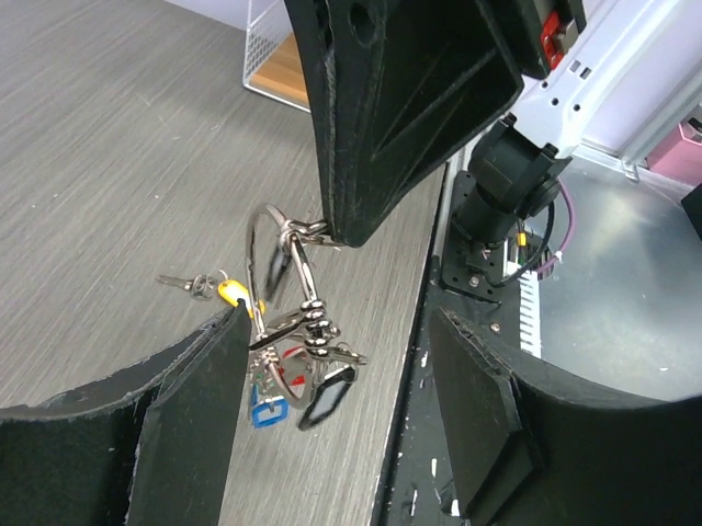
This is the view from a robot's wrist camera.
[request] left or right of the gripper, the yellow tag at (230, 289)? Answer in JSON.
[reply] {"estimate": "left"}
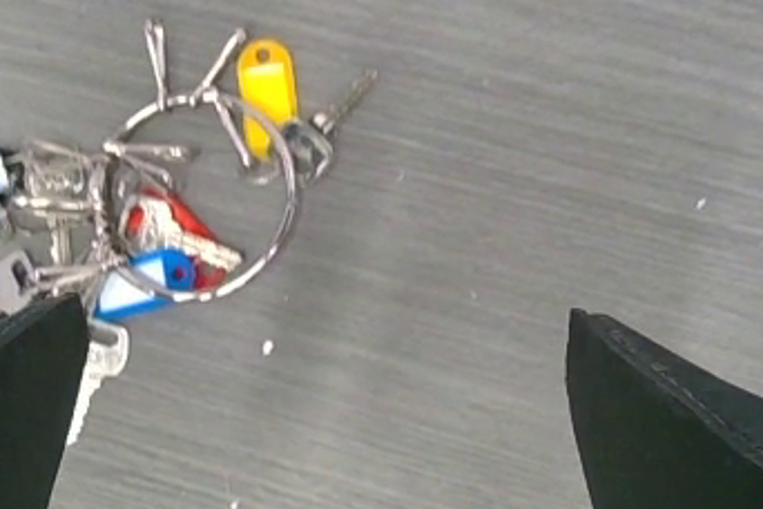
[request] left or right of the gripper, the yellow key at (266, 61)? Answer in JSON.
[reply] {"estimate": "left"}
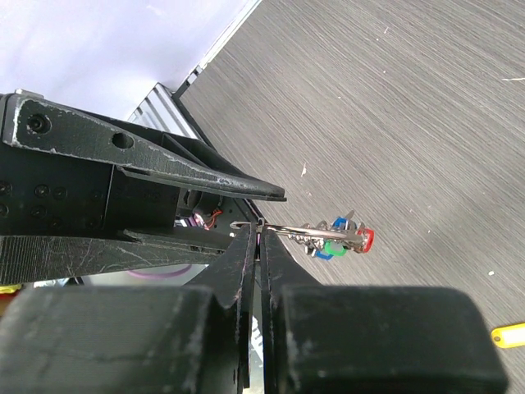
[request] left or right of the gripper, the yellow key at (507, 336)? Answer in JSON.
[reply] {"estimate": "right"}
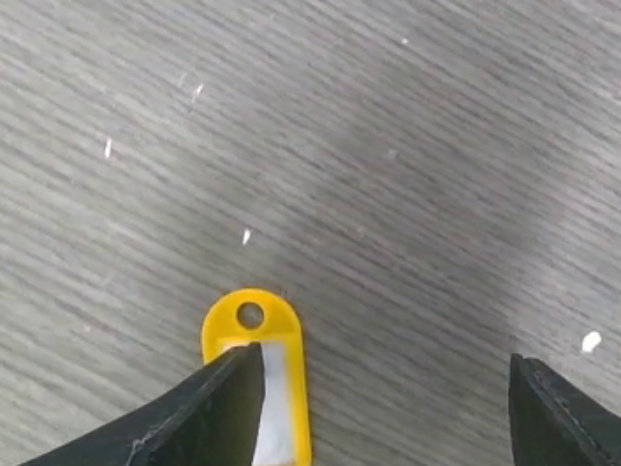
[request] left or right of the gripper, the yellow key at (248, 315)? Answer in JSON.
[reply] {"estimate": "left"}
